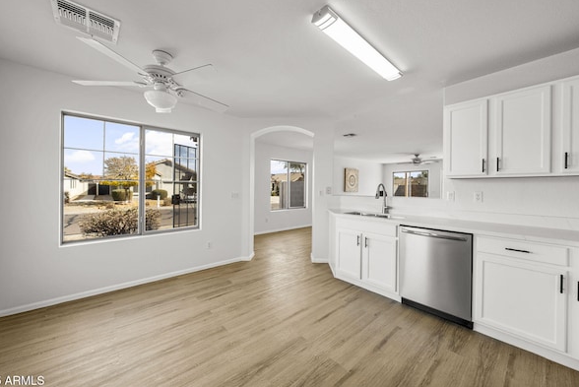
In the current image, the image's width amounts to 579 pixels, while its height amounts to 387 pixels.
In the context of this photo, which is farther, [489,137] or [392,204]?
[392,204]

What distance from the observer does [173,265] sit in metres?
3.59

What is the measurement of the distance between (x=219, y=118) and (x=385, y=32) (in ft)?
9.61

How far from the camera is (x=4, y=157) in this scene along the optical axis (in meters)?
2.39

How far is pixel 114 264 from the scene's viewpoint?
3.07m

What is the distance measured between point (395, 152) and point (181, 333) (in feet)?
26.4

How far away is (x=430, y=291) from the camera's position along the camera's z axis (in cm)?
249

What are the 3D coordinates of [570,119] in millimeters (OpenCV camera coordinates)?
(2369, -627, 1986)

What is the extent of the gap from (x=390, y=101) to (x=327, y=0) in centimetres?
229

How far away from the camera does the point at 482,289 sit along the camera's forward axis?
7.11 ft

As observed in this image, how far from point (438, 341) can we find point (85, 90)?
4.61 m

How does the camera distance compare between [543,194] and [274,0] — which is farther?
[543,194]

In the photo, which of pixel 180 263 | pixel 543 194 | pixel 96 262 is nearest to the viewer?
pixel 543 194

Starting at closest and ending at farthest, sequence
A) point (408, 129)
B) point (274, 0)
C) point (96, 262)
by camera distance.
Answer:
point (274, 0)
point (96, 262)
point (408, 129)

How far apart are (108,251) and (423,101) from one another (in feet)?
15.8

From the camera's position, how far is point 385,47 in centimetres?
211

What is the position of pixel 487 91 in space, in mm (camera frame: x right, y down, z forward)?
(2155, -1119, 2550)

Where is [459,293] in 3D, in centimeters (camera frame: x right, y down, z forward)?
(163, 96, 230)

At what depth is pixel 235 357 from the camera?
1.89 m

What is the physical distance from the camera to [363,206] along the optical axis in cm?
378

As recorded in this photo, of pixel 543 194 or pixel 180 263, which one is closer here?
pixel 543 194

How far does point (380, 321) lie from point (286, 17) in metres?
2.85

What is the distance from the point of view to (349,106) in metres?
3.67
